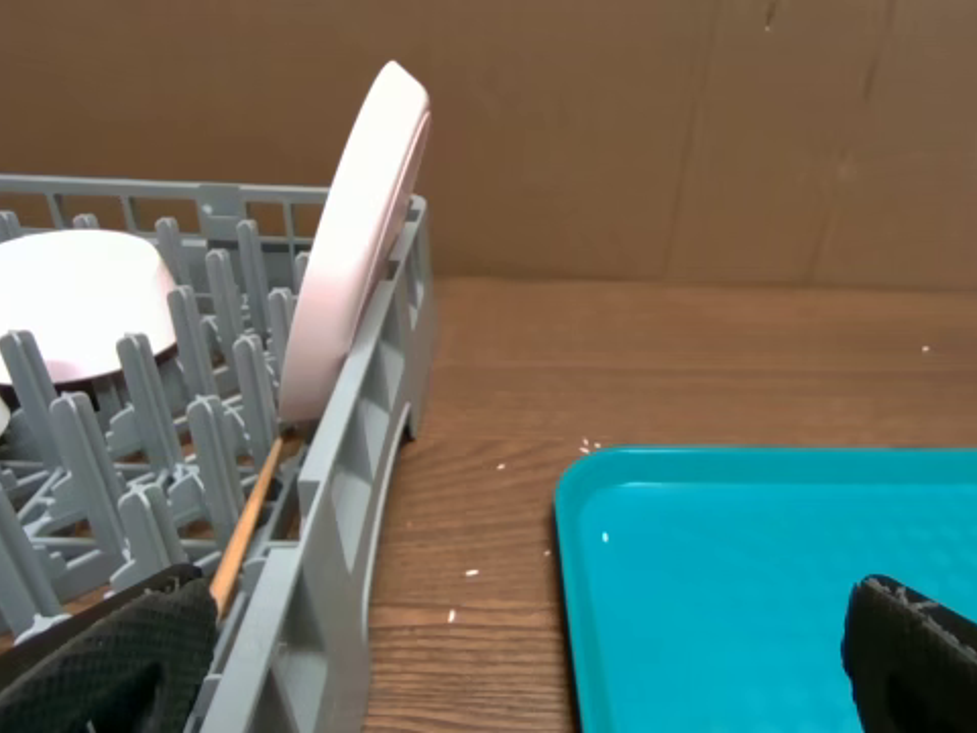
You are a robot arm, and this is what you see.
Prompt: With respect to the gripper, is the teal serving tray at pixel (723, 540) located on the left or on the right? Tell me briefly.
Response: Right!

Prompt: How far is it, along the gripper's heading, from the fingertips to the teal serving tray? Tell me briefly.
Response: Something like 19.2 cm.

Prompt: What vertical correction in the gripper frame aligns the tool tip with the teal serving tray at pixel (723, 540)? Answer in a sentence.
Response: Move 15.4 cm down.

